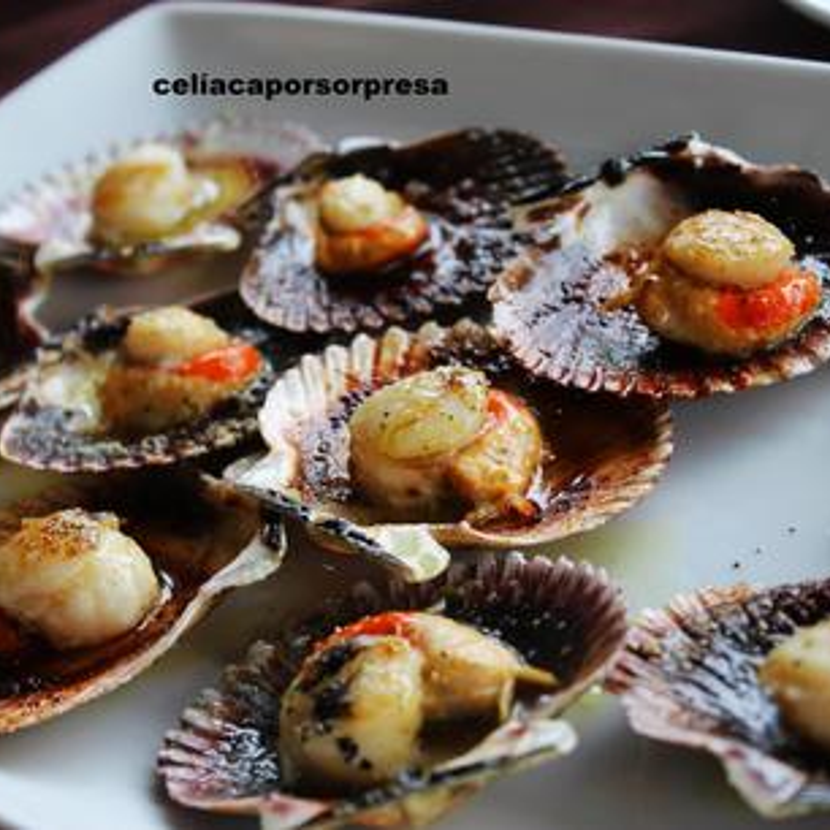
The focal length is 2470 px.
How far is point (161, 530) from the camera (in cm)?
33.7
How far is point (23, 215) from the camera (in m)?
0.406
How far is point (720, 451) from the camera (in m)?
0.328
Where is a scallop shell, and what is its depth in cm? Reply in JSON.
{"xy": [565, 489], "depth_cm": 32.6}
